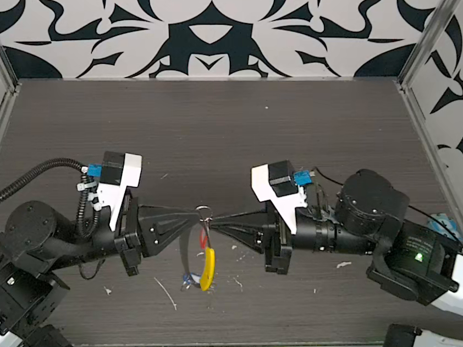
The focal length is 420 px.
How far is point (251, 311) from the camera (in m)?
0.832
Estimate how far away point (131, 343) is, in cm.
79.1
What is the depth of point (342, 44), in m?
1.189
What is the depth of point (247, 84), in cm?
125.0
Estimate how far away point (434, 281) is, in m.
0.458
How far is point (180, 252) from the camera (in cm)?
62.6
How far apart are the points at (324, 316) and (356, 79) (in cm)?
71.1
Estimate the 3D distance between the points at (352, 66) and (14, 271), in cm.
107.0
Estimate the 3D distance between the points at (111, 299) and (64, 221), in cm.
43.7
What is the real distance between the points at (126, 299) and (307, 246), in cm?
47.9
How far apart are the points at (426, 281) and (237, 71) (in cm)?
86.6
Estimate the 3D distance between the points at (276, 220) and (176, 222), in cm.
12.9
